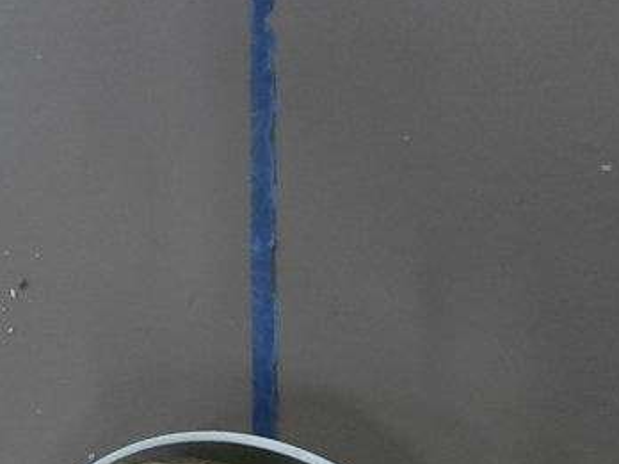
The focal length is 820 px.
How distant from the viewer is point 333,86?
294 millimetres

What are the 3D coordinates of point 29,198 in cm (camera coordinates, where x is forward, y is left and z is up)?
(33.9, 11.8, 1.5)

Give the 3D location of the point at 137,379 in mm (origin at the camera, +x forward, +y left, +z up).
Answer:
(308, 66, -57)

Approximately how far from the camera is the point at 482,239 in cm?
26.8

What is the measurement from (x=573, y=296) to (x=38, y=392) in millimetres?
206

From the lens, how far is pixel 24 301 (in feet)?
1.09

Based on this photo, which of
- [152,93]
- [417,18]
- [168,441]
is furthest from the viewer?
[152,93]

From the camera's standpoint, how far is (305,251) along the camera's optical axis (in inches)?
11.40

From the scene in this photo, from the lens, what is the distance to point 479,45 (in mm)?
277

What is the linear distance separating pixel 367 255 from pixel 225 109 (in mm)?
79

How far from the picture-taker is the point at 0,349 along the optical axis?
1.097 ft

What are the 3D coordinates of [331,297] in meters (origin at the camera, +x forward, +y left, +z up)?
(0.284, -0.008, -0.023)

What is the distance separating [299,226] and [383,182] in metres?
0.03

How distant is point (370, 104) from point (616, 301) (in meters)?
0.10

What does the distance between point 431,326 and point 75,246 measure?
14.7 centimetres

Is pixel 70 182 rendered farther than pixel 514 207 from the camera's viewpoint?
Yes

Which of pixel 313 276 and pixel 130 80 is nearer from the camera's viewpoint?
pixel 313 276

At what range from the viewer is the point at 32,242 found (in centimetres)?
33.5

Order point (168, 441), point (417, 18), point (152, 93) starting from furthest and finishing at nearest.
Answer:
point (152, 93) → point (417, 18) → point (168, 441)

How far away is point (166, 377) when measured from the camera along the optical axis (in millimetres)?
303

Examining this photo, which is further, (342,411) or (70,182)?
(70,182)

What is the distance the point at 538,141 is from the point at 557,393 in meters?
0.08

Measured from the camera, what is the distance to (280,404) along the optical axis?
0.935ft
